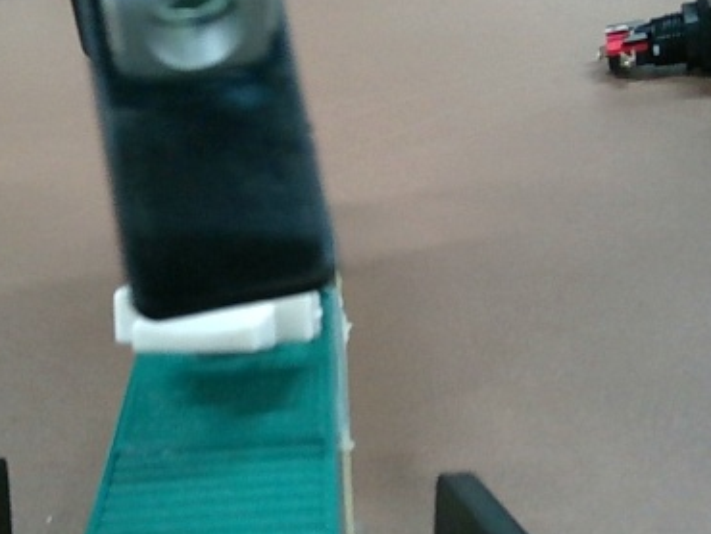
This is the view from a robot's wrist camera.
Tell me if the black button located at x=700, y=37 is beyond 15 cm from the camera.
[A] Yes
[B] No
[A] Yes
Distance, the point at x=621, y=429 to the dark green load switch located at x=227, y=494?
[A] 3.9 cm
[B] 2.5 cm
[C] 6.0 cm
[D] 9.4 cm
[D] 9.4 cm
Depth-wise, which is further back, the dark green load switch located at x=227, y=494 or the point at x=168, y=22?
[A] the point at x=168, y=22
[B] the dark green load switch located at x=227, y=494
[B] the dark green load switch located at x=227, y=494
